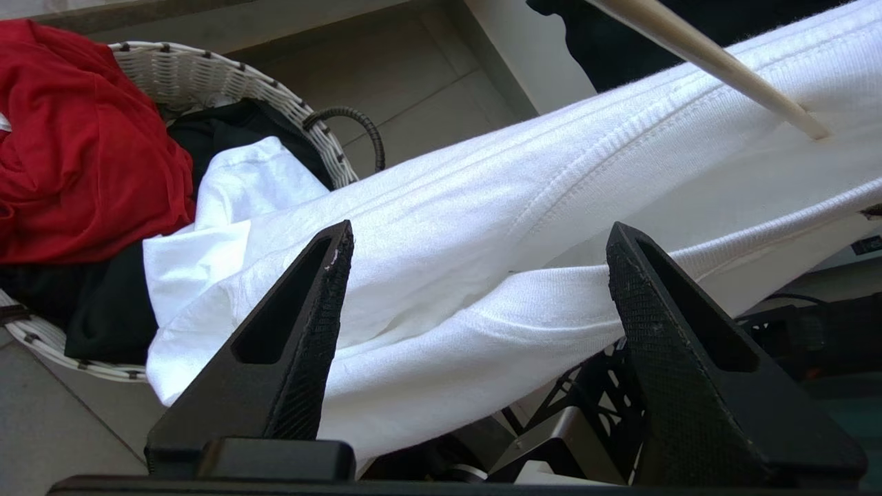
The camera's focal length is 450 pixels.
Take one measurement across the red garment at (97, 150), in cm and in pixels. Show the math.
True size ≈ 21.6 cm
Edges: (97, 44), (97, 260)
Size in the image = 260 - 44 = 216 px
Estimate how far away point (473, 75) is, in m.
1.422
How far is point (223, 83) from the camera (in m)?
0.553
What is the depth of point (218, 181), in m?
0.477
